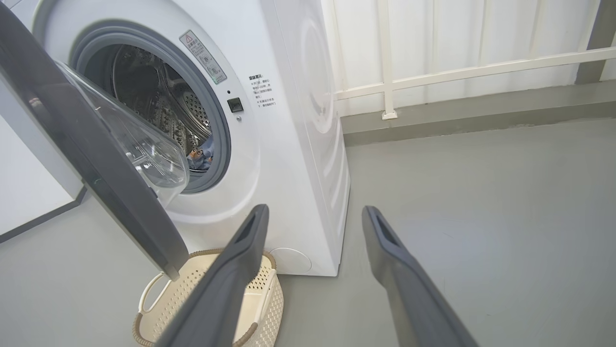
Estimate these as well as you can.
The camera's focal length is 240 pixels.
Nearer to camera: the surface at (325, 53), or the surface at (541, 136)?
The surface at (325, 53).
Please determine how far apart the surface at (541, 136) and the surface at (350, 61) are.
~80.1 cm.
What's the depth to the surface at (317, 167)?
~46.4 cm.
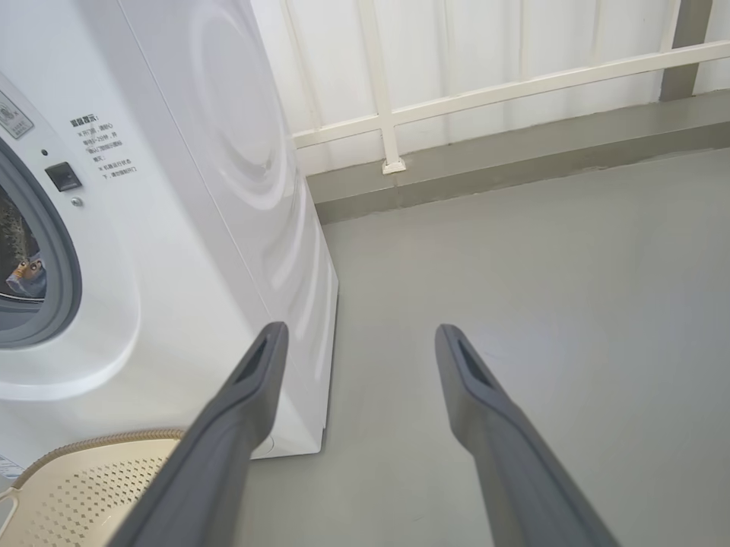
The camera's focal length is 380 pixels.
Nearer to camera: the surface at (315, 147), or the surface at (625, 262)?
The surface at (625, 262).
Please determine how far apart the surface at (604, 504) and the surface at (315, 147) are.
~103.4 cm.
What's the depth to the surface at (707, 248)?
~67.8 cm.
